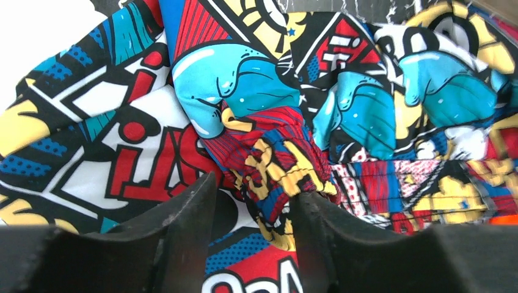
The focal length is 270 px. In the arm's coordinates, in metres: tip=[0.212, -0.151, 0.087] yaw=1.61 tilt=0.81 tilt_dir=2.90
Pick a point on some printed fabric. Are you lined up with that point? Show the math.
Printed fabric: at (340, 107)
Spot straight below the gripper: (250, 180)
Error right in the image ≈ 0.083 m
Error up in the image ≈ 0.045 m
Image right, in the arm's axes = (cos(yaw), sin(yaw)) = (cos(1.61), sin(1.61)) = (-0.039, 0.999)
Image up, in the arm's axes = (-sin(yaw), cos(yaw)) = (-0.999, -0.039)
Move = error right · image right + error up · image up = 0.083 · (-0.039, 0.999) + 0.045 · (-0.999, -0.039) = (-0.048, 0.081) m
New position = tip + move = (0.212, -0.151) + (-0.048, 0.081) = (0.164, -0.070) m
Length of the move = √((-0.048)² + 0.081²) = 0.094 m
Lined up (within 0.02 m)? 0.094 ≥ 0.02, so no
